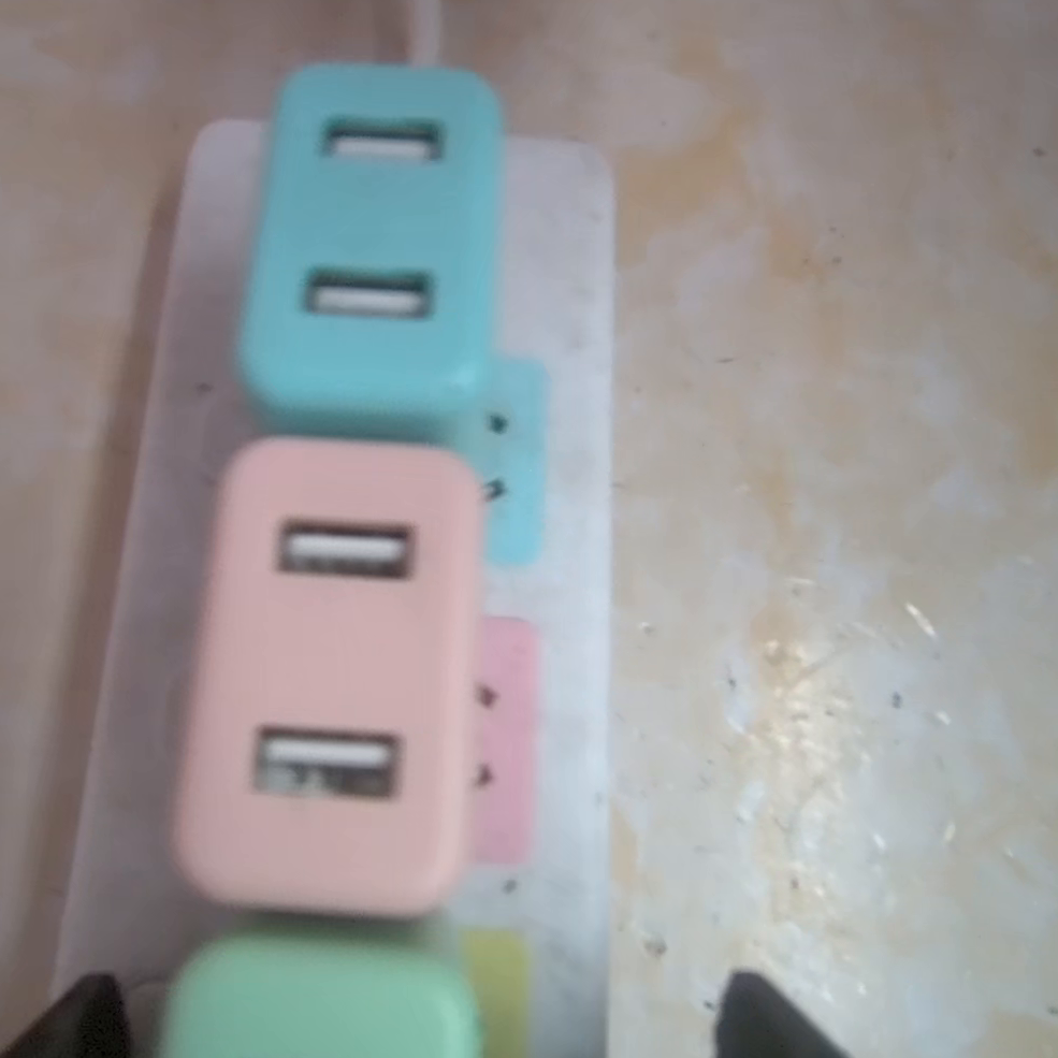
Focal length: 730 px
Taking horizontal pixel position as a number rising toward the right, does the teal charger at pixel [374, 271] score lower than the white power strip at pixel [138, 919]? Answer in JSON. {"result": "no"}
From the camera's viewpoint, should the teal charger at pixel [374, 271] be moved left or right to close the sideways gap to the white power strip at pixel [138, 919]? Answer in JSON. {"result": "left"}
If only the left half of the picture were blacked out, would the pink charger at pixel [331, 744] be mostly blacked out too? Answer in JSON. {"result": "yes"}
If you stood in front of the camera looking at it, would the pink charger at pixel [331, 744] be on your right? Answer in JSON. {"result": "yes"}
